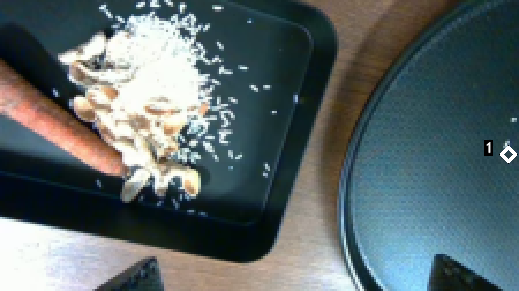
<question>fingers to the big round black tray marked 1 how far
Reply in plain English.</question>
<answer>10.7 in from the fingertips.</answer>
